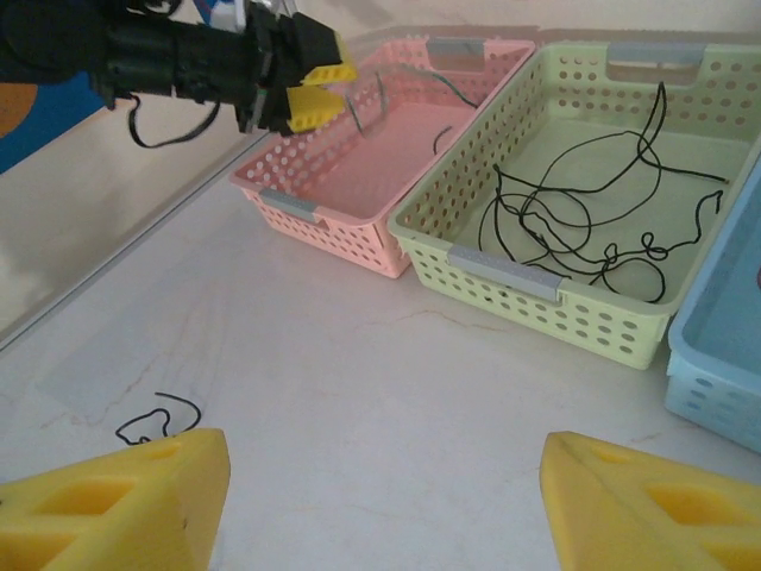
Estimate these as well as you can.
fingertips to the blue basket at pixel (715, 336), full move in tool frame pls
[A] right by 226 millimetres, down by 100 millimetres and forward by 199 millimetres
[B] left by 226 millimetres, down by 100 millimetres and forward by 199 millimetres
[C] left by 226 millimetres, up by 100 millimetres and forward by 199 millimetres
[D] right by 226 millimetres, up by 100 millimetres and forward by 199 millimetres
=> A
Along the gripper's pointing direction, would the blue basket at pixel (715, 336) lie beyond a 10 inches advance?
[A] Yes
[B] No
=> B
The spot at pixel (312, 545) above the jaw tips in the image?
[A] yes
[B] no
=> B
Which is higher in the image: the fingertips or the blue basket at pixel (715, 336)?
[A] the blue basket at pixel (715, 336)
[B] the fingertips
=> A
